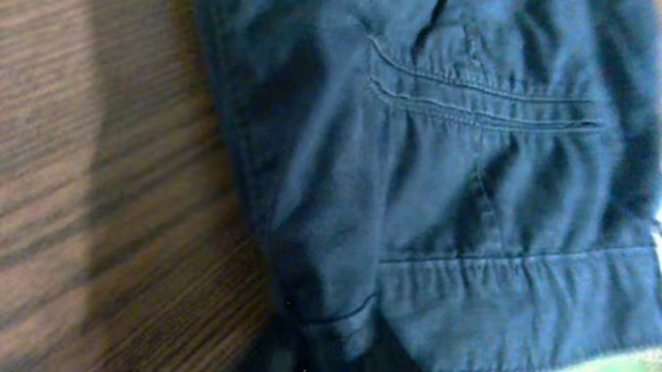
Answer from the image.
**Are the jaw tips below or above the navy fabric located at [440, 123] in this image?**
Below.

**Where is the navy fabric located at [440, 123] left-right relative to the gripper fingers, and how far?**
4.6cm right.

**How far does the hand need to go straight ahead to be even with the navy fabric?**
6.8cm.

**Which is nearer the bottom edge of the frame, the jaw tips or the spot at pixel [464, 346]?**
The spot at pixel [464, 346].

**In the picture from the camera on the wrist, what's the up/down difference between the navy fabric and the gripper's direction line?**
3.4cm up.

